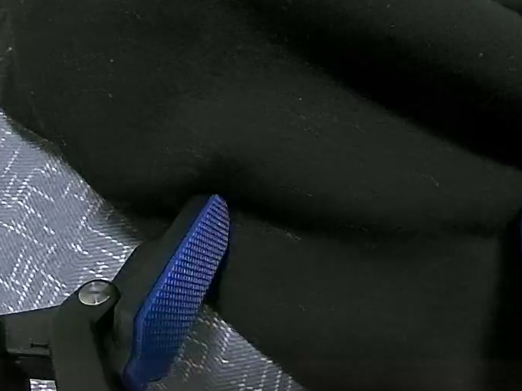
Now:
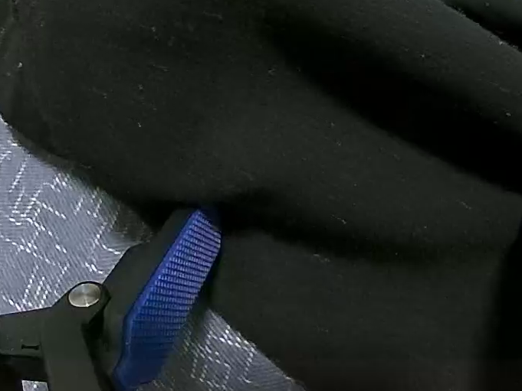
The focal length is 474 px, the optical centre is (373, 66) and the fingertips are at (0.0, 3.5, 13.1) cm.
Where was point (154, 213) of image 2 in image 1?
[139, 196]
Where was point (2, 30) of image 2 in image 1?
out of view
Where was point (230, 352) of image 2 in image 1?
[211, 333]
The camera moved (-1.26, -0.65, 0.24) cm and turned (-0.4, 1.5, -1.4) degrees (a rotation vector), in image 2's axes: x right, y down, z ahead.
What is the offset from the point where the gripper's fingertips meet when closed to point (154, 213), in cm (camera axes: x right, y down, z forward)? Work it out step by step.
In image 1: (139, 196)
Lens distortion: too large to triangulate
Estimated depth ≈ 11.7 cm
Right of the camera ≈ -6.1 cm
Down from the camera ≈ 4.1 cm
Offset = (right, down, depth) - fingertips = (-6.1, 4.1, 11.7) - (0.0, 3.5, 13.1) = (-6.1, 0.6, -1.4) cm
Between the fingers? no
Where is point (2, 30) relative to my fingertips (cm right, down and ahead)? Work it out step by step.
In image 1: out of view, so can't triangulate
Estimated depth ≈ 12.2 cm
Right of the camera ≈ -12.4 cm
Down from the camera ≈ -1.2 cm
Offset = (right, down, depth) - fingertips = (-12.4, -1.2, 12.2) - (0.0, 3.5, 13.1) = (-12.4, -4.7, -0.9) cm
Between the fingers? no
